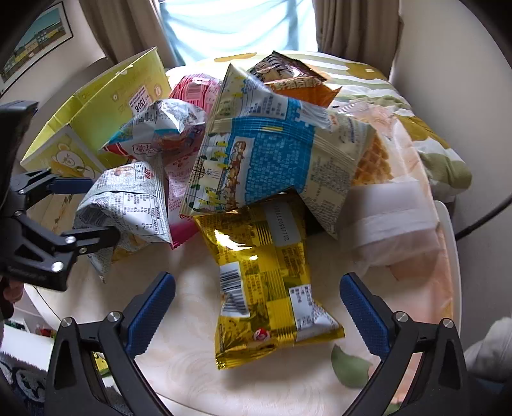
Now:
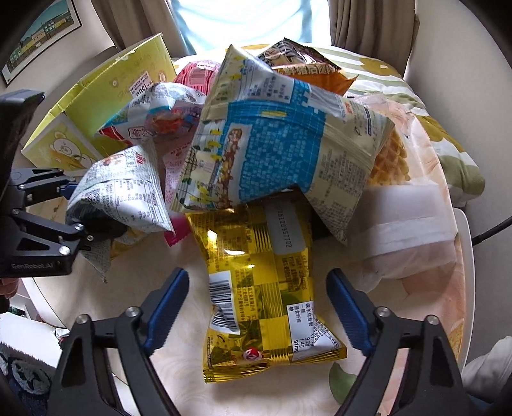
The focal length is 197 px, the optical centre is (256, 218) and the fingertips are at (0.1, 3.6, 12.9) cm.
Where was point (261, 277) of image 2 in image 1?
[265, 266]
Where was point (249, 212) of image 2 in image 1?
[251, 212]
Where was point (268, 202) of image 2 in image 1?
[266, 204]
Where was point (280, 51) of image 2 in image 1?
[270, 65]
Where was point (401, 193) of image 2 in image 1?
[383, 190]
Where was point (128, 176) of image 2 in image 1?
[136, 190]
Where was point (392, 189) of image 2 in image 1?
[375, 187]
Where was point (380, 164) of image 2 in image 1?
[363, 166]
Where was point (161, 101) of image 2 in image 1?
[168, 122]
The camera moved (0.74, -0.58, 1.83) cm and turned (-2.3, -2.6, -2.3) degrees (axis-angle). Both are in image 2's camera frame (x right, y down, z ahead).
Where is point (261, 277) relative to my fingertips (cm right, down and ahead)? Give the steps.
Match in image 1: (265, 266)
Lens distortion: small
With the camera's turn undone = (265, 266) rotated by (2.3, 2.6, 2.3) degrees = (272, 258)
Shift in y = 258 - 277 = -19 px
Pixels from centre = 258 - 218 = 40 px
Depth = (focal length × move down - pixels from centre × move ahead) / shift = (197 × (-0.58) - 40 × 1.83) / (-19) = (-114.26 - 73.2) / (-19) = -187.46 / (-19) = 9.9 cm
Right of the camera = (x - centre x) × depth / focal length = (261 - 256) × 9.9 / 197 = 0.3 cm
Down from the camera = (y - centre y) × depth / focal length = (277 - 218) × 9.9 / 197 = 3.0 cm
Offset = (right, down, depth) - fingertips = (0.3, 3.0, 9.9) - (0.1, 3.6, 12.9) = (0.2, -0.6, -3.0) cm
Between the fingers? maybe
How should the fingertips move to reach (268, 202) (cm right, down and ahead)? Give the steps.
Match in image 1: (266, 204)
Lens distortion: small
With the camera's turn undone = (266, 204) rotated by (2.3, 2.6, 2.3) degrees = (276, 197)
Shift in x = 276 - 268 = 8 px, too small to triangulate
Estimated depth ≈ 11.2 cm
Right of the camera = (x - centre x) × depth / focal length = (268 - 256) × 11.2 / 197 = 0.7 cm
Down from the camera = (y - centre y) × depth / focal length = (202 - 218) × 11.2 / 197 = -0.9 cm
Offset = (right, down, depth) - fingertips = (0.7, -0.9, 11.2) - (0.1, 3.6, 12.9) = (0.6, -4.5, -1.7) cm
Between the fingers? no
